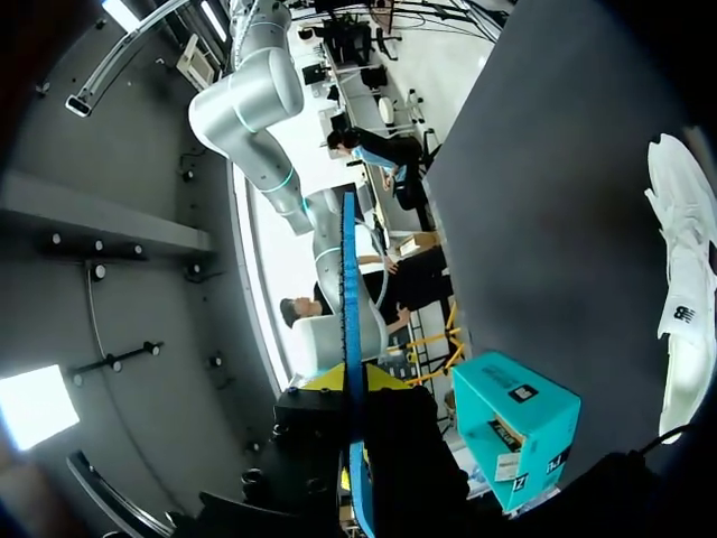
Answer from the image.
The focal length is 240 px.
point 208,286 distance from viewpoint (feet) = 9.5
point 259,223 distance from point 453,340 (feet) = 9.8
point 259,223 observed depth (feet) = 10.6
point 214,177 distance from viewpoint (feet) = 9.5
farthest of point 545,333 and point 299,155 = point 299,155
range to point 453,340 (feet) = 7.1
